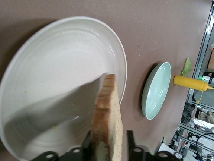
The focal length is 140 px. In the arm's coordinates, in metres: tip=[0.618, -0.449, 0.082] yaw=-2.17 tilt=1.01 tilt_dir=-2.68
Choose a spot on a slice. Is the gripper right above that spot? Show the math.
Slice: pixel (108, 119)
Where the gripper would land: (111, 138)
Error right in the image ≈ -0.014 m
Error up in the image ≈ 0.045 m
Image right, in the arm's axes = (cos(yaw), sin(yaw)) = (cos(-2.17), sin(-2.17)) = (-0.564, -0.826)
Image up, in the arm's axes = (-sin(yaw), cos(yaw)) = (0.826, -0.564)
Move = error right × image right + error up × image up = -0.014 × (-0.564, -0.826) + 0.045 × (0.826, -0.564) = (0.045, -0.014) m
Target = tip + move = (0.618, -0.449) + (0.045, -0.014) = (0.663, -0.463) m
Distance to move = √(0.045² + (-0.014)²) = 0.047 m
Lined up (within 0.02 m)? 0.047 ≥ 0.02, so no
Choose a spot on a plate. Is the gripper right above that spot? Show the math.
Plate: pixel (55, 67)
Where the gripper would land: (111, 138)
Error right in the image ≈ 0.003 m
Error up in the image ≈ 0.067 m
Image right, in the arm's axes = (cos(yaw), sin(yaw)) = (cos(-2.17), sin(-2.17)) = (-0.564, -0.826)
Image up, in the arm's axes = (-sin(yaw), cos(yaw)) = (0.826, -0.564)
Move = error right × image right + error up × image up = 0.003 × (-0.564, -0.826) + 0.067 × (0.826, -0.564) = (0.054, -0.040) m
Target = tip + move = (0.618, -0.449) + (0.054, -0.040) = (0.672, -0.489) m
Distance to move = √(0.054² + (-0.040)²) = 0.067 m
Lined up (within 0.02 m)? 0.067 ≥ 0.02, so no
